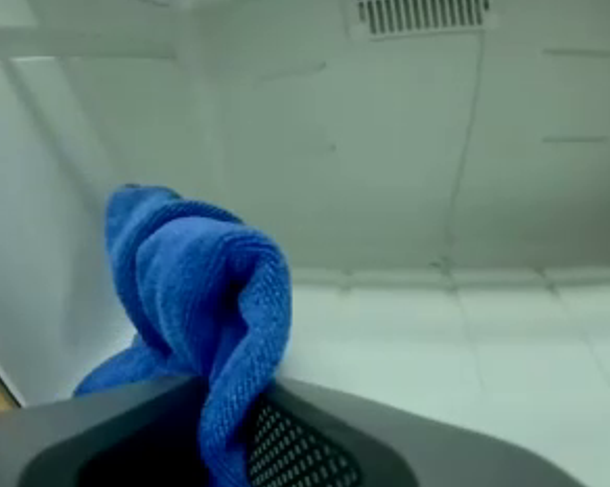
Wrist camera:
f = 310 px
**Question:** What's the distance between the surface at <243, 101> and the surface at <99, 220>? (Unit: m) Format: JSON
**Answer:** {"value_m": 0.145}

**Question:** What's the distance to the surface at <510, 130> from the camera position? (Unit: m) Format: JSON
**Answer:** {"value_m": 0.208}

**Question:** Depth estimate for the surface at <243, 101>, please. (Unit: m) Format: JSON
**Answer:** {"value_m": 0.226}

**Question:** For this photo, is the surface at <88, 333> or the surface at <337, 419> closer to the camera? Format: JSON
**Answer:** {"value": "surface at <337, 419>"}

**Question:** Now determine: the surface at <232, 410> or the surface at <99, 220>, which is farther from the camera? Format: JSON
**Answer:** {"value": "surface at <99, 220>"}

**Question:** Can you tell if the surface at <512, 341> is more than 0.06m away from the camera? Format: JSON
**Answer:** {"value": true}

**Question:** Length of the straight line joining the surface at <512, 341> and the surface at <510, 130>? (Unit: m) Format: JSON
**Answer:** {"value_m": 0.145}

